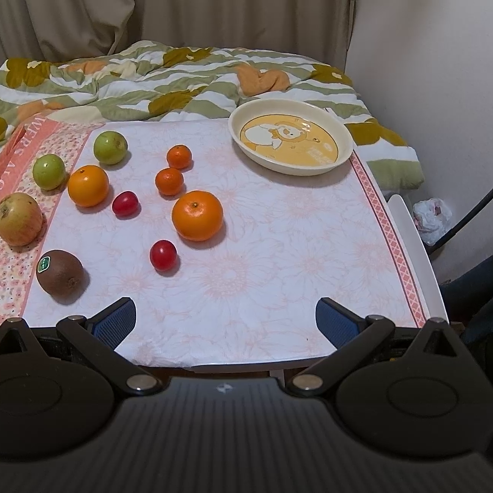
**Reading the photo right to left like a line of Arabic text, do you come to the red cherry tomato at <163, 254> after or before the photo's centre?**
After.

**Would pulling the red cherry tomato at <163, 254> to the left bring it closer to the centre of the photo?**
No.

